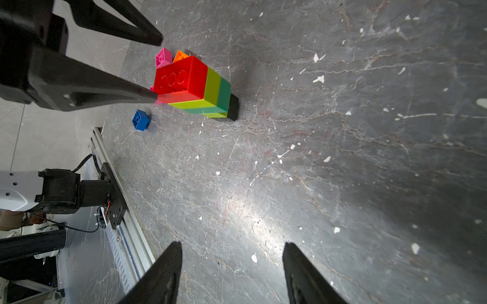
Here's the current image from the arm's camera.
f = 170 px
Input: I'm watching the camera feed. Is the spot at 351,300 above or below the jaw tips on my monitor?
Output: Below
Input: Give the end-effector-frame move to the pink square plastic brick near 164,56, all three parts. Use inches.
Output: Left: 5.7 inches, then up: 3.8 inches, then forward: 12.9 inches
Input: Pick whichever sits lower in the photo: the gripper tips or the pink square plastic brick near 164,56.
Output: The gripper tips
